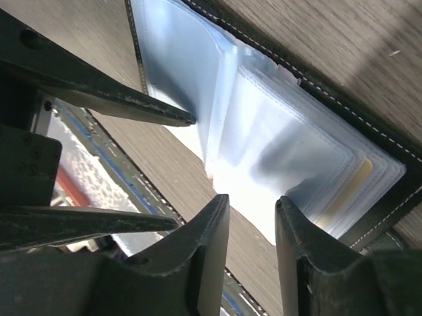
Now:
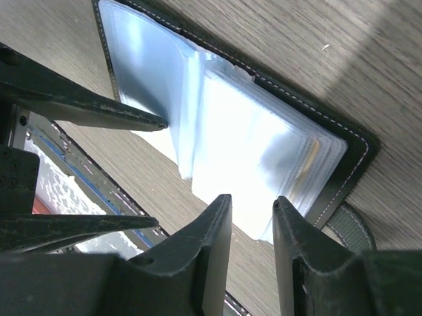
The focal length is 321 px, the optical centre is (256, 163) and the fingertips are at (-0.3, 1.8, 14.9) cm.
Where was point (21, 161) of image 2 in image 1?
[43, 148]
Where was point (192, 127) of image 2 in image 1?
[221, 127]
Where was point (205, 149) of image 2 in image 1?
[232, 150]
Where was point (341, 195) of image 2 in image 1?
[389, 220]
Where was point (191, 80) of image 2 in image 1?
[226, 76]
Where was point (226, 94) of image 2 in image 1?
[262, 96]
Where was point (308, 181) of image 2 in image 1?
[352, 203]
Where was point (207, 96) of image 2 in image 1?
[240, 96]
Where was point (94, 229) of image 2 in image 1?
[110, 229]
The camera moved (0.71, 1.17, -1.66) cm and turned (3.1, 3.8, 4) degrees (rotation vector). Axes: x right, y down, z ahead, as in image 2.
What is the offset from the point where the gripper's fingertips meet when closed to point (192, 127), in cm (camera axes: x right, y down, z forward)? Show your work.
In image 1: (221, 127)
Lens distortion: small
With the camera's turn undone = (221, 127) rotated by (-3.1, -3.8, -4) degrees = (198, 148)
Disparity in y = 148 - 127 = 21 px
Pixels from centre = 148 - 163 = -15 px
Depth = (focal length × move down - pixels from centre × move ahead) / disparity = (321 × 1.17 - (-15) × (-1.66)) / 21 = (375.57 - 24.9) / 21 = 350.67 / 21 = 16.7 cm
Right of the camera = (x - centre x) × depth / focal length = (192 - 256) × 16.7 / 321 = -3.3 cm
Down from the camera = (y - centre y) × depth / focal length = (127 - 163) × 16.7 / 321 = -1.9 cm
From the fingertips = (right, down, depth) - fingertips = (-3.3, -1.9, 16.7) - (-0.3, 1.8, 14.9) = (-3.0, -3.7, 1.8) cm
Between the fingers? no
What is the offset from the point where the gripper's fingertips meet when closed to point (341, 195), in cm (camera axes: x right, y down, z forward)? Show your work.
In image 1: (389, 220)
Lens distortion: small
With the camera's turn undone = (389, 220) rotated by (-3.1, -3.8, -4) degrees = (370, 228)
Disparity in y = 228 - 195 = 33 px
Pixels from centre = 228 - 163 = 65 px
Depth = (focal length × move down - pixels from centre × move ahead) / disparity = (321 × 1.17 - 65 × (-1.66)) / 33 = (375.57 - (-107.9)) / 33 = 483.47 / 33 = 14.7 cm
Right of the camera = (x - centre x) × depth / focal length = (341 - 256) × 14.7 / 321 = 3.9 cm
Down from the camera = (y - centre y) × depth / focal length = (195 - 163) × 14.7 / 321 = 1.5 cm
From the fingertips = (right, down, depth) - fingertips = (3.9, 1.5, 14.7) - (-0.3, 1.8, 14.9) = (4.2, -0.3, -0.2) cm
Between the fingers? maybe
